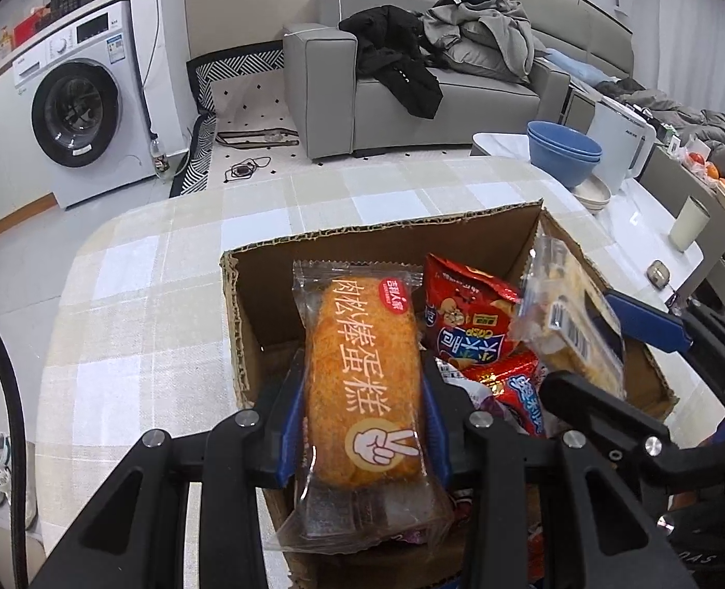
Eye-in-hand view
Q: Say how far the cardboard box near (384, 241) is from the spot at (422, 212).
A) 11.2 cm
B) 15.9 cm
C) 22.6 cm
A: C)
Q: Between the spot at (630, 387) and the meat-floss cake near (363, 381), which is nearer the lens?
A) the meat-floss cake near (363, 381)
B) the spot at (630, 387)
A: A)
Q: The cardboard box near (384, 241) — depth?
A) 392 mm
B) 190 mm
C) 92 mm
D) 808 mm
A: B)
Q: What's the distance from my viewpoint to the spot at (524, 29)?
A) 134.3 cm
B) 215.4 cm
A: A)
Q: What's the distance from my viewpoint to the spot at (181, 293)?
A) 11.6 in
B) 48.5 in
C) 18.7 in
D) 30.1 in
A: A)
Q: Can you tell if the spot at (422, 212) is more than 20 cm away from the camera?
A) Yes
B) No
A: A)
